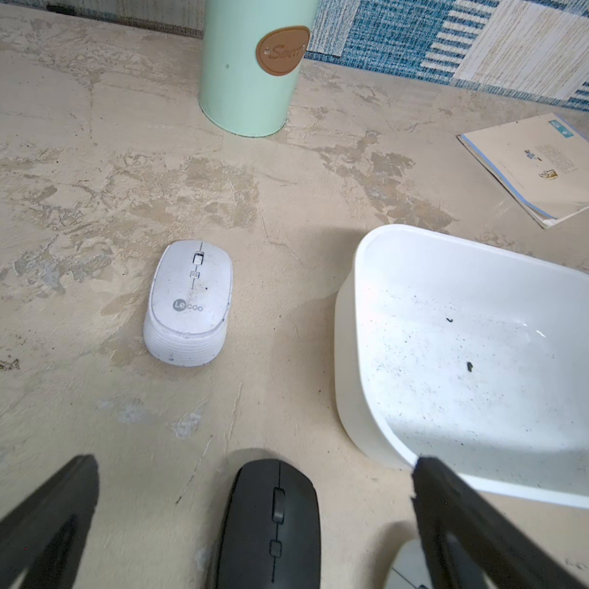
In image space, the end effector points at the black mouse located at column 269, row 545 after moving down.
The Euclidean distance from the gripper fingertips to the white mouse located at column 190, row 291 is 0.149 metres.
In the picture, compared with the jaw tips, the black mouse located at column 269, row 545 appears lower.
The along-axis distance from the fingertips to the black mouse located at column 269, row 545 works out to 0.034 metres.
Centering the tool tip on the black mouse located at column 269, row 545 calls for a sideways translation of 0.005 metres to the right.
